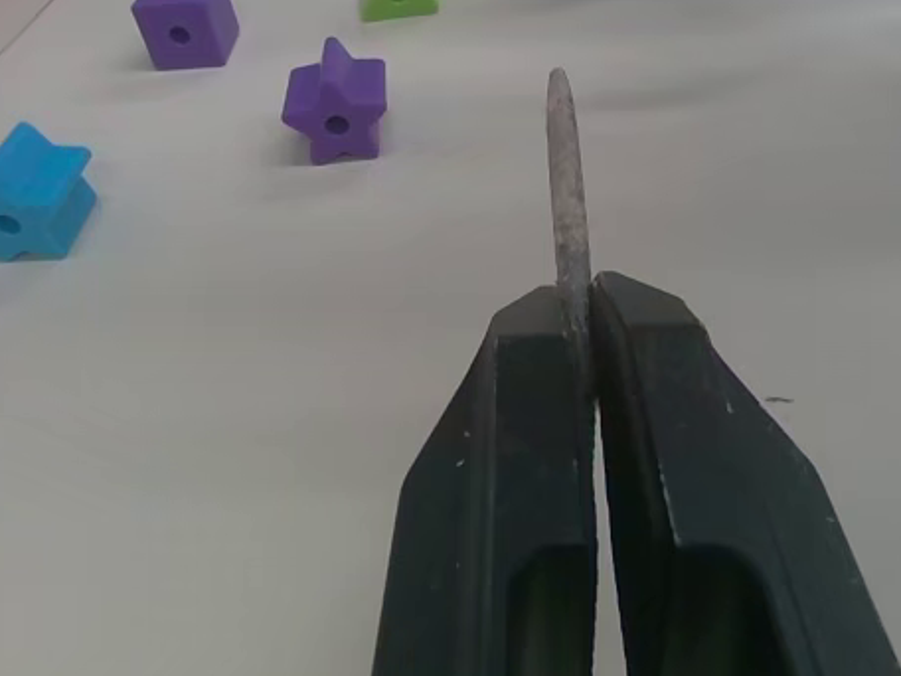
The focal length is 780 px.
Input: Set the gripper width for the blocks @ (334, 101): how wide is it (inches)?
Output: about 1.3 in
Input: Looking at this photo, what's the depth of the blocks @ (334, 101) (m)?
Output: about 0.245 m
